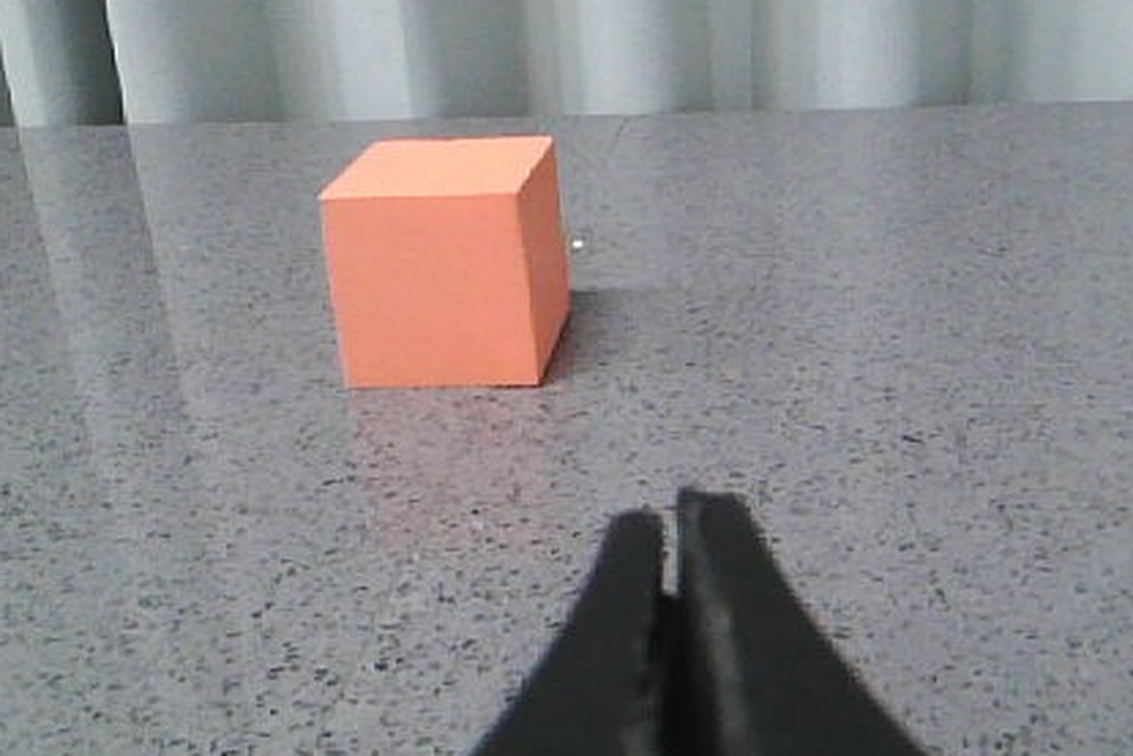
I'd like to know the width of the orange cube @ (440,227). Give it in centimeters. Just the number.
7.6
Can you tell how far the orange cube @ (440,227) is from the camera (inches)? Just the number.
15.4
